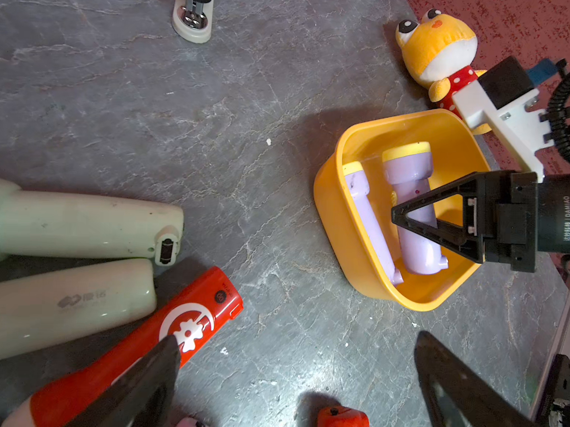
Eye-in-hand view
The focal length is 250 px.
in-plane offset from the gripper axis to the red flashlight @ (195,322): 0.06 m left, 0.04 m down.
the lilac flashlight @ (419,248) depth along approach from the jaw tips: 0.14 m.
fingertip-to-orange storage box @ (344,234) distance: 0.13 m.
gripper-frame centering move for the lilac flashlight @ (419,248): 0.12 m right, 0.06 m down.
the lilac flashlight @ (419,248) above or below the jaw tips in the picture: Above.
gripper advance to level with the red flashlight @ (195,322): 0.05 m.
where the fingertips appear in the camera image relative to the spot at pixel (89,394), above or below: Above.
